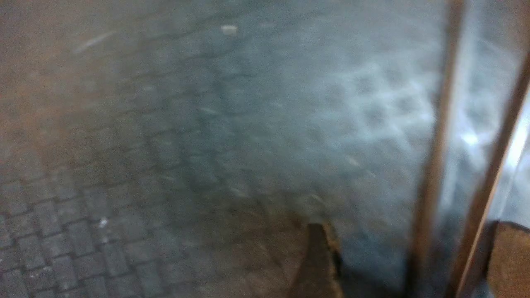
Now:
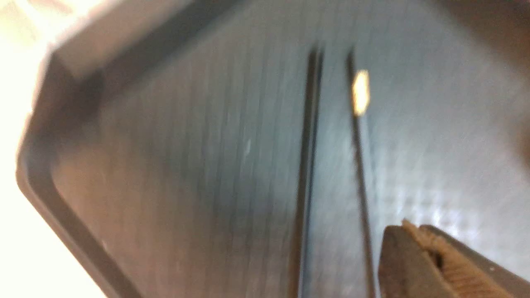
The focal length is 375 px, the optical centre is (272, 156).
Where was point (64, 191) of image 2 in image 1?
out of view
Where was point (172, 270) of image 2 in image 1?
out of view
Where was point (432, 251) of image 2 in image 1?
on the gripper
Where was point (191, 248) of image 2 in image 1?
out of view
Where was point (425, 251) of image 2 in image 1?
on the gripper
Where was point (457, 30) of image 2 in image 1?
out of view
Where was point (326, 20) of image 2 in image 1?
out of view
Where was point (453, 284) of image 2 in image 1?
on the gripper
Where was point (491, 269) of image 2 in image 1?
on the gripper
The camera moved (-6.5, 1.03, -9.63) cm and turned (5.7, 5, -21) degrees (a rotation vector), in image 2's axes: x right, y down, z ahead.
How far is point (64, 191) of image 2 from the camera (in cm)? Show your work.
Match in image 1: out of view, so can't triangulate
Depth ≈ 22.9 cm
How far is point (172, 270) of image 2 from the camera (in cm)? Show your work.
Match in image 1: out of view, so can't triangulate
Depth ≈ 22.1 cm
